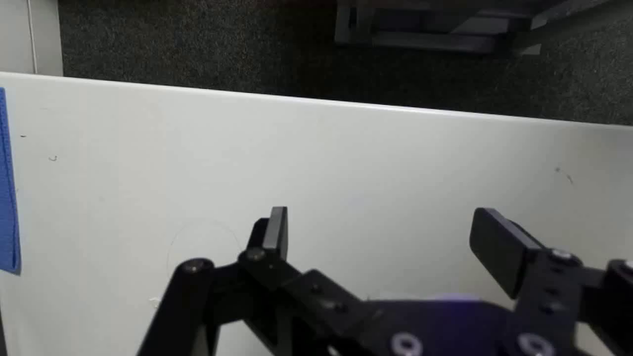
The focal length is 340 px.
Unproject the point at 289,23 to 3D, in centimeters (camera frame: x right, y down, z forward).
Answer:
(-7.4, -52.1, 114.4)

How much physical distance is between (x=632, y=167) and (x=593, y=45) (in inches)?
41.94

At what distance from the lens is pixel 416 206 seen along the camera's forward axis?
300 millimetres

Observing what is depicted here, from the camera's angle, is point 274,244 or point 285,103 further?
point 285,103

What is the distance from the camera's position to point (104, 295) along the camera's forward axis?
36.6 cm

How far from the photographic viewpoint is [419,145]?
0.289 metres

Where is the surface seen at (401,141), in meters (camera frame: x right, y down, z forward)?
(0.077, -0.031, 0.290)

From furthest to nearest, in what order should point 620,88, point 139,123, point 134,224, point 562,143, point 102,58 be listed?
point 102,58
point 620,88
point 134,224
point 139,123
point 562,143

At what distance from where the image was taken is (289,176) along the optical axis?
0.310m

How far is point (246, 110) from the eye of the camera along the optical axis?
30.2 centimetres

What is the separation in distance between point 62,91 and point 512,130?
1.334ft

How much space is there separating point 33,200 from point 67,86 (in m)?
0.128

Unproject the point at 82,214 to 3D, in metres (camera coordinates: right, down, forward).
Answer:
(-0.235, 0.038, 0.347)

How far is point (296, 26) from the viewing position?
3.750 ft

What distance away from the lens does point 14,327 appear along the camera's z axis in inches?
15.47

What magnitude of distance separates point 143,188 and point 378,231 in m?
0.230

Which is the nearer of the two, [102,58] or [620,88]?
[620,88]

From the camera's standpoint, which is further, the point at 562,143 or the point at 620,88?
the point at 620,88

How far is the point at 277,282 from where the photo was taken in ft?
0.329

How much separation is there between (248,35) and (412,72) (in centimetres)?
57.6

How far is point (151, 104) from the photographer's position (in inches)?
12.31

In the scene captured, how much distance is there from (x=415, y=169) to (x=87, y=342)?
1.328 ft

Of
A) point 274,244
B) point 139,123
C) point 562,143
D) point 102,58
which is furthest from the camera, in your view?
point 102,58
